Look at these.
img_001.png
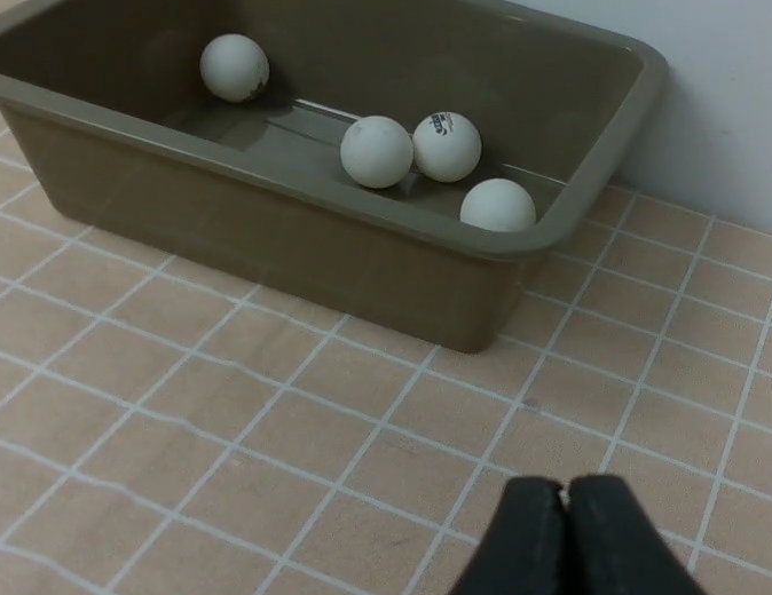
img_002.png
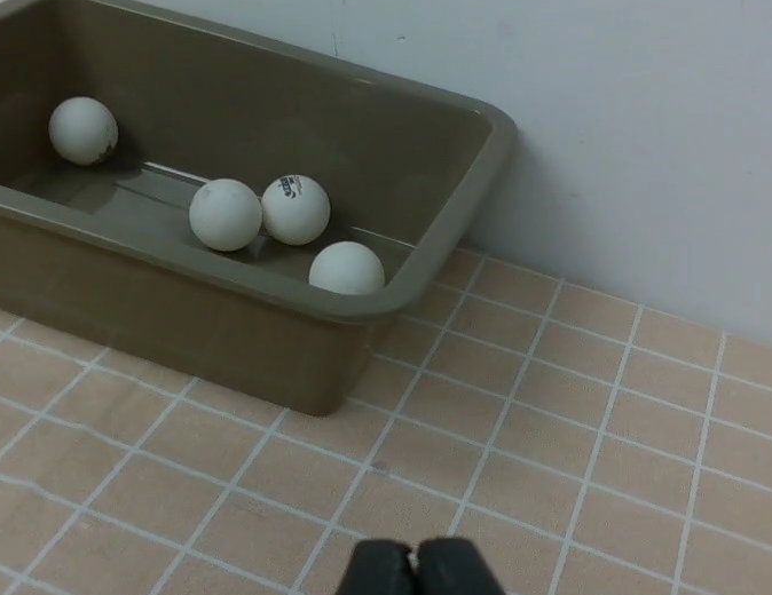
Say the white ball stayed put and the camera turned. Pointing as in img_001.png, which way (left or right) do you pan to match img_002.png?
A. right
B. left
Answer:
A
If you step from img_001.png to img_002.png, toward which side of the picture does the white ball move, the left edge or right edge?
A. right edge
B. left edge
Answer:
B
